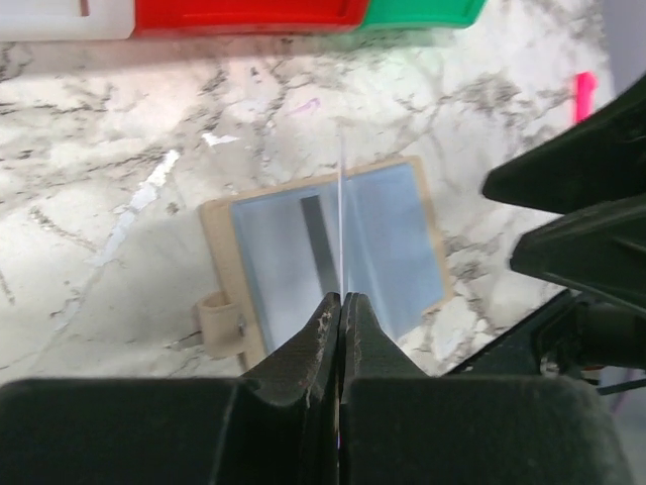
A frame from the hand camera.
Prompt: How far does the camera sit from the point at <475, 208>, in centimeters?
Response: 34.5

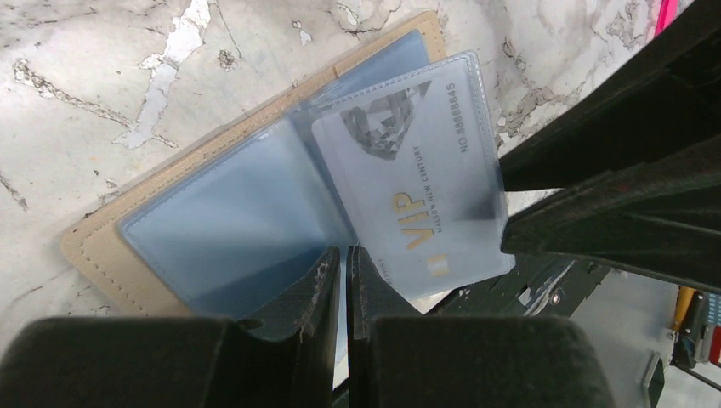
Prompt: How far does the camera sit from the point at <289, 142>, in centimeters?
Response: 13.0

